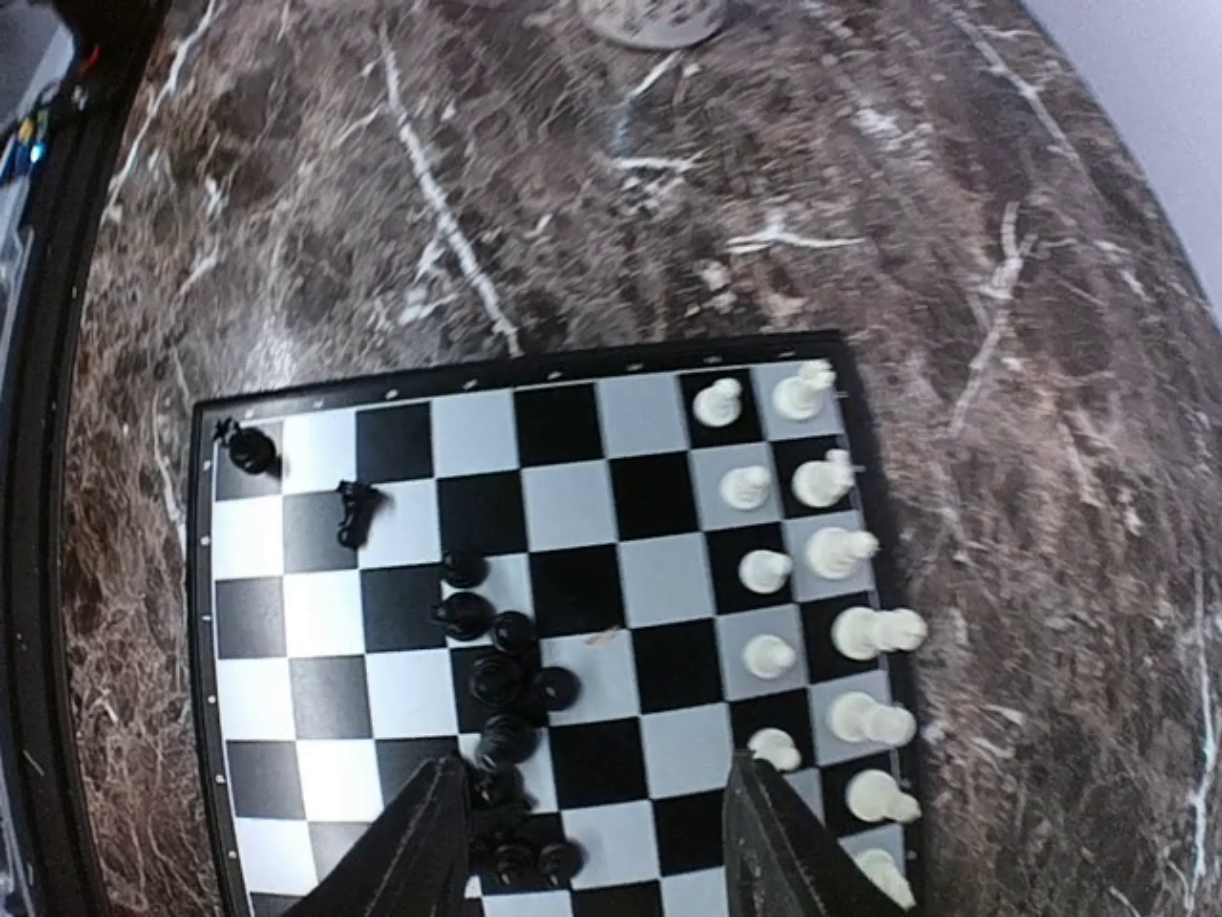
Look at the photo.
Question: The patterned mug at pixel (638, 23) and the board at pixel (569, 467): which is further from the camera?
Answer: The patterned mug

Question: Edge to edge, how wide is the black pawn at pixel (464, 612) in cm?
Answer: Approximately 1.8 cm

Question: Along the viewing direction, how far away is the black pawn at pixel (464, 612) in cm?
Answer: Approximately 22.3 cm

